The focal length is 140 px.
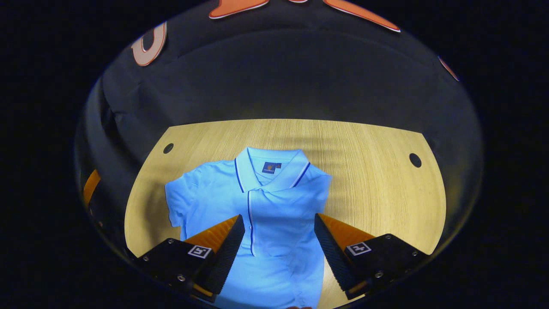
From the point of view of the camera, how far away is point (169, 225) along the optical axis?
22.9cm

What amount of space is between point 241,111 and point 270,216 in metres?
0.35

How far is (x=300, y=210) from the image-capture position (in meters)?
0.24

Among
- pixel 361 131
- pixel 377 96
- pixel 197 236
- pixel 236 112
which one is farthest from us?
pixel 236 112

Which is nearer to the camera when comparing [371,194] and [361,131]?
[371,194]

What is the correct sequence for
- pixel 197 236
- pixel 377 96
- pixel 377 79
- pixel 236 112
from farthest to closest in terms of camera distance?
pixel 236 112 > pixel 377 96 > pixel 377 79 > pixel 197 236

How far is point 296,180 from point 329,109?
0.24 m

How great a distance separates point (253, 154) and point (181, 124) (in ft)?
1.36

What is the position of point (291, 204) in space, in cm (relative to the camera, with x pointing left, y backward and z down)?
(-2.9, -24.8, 10.0)

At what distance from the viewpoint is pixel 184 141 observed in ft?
1.38

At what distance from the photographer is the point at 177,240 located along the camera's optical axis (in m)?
0.07

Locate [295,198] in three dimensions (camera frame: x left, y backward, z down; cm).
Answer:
(-3.8, -25.4, 8.8)

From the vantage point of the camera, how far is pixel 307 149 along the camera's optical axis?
33.4 cm

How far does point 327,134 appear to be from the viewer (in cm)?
35.7

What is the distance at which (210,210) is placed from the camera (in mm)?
257

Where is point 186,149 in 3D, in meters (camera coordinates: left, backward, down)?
(0.299, -0.394, -0.034)

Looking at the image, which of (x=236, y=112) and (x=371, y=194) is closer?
(x=371, y=194)

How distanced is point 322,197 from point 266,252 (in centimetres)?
15.9

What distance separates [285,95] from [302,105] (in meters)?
0.06

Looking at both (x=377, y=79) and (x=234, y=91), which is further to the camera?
(x=234, y=91)

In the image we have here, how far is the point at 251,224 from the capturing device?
226mm

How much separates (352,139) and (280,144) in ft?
0.67

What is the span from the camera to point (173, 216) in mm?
246
